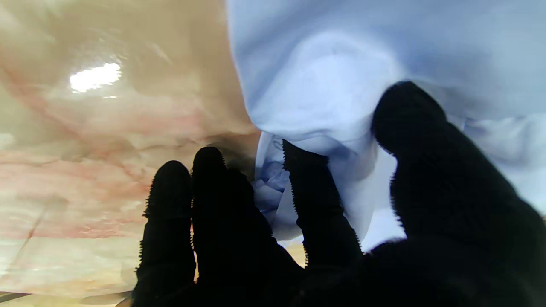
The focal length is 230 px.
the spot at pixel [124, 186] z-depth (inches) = 6.2
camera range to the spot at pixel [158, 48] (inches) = 3.5
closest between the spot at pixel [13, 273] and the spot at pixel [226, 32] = spot at pixel [226, 32]
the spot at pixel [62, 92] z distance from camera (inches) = 3.9
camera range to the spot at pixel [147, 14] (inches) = 3.1
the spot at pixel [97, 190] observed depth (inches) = 6.2
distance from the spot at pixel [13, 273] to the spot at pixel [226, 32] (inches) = 16.0
